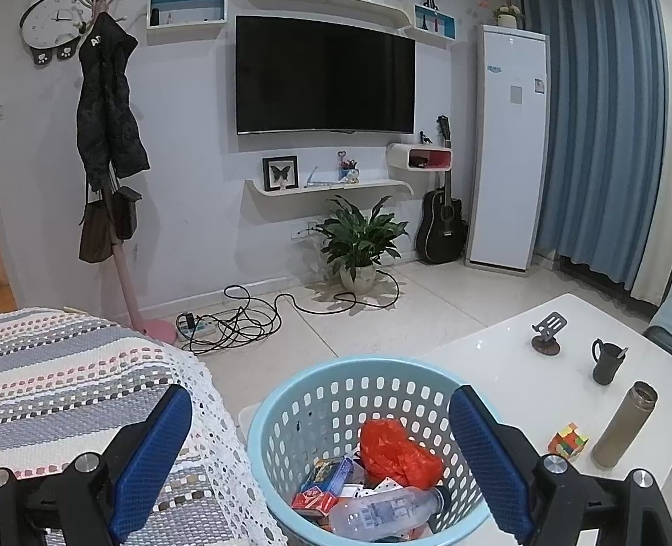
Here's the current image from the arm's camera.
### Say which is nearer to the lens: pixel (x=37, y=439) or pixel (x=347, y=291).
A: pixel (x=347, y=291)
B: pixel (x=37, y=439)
B

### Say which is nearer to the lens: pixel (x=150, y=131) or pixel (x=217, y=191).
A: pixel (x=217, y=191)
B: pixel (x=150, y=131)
B

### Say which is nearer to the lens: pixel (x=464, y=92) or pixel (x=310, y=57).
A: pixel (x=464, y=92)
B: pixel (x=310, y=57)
B

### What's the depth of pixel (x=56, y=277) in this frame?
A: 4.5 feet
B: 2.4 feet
A

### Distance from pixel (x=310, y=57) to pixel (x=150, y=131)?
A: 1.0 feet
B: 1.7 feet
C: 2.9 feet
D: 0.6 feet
C

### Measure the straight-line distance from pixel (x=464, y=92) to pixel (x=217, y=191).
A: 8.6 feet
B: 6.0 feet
B

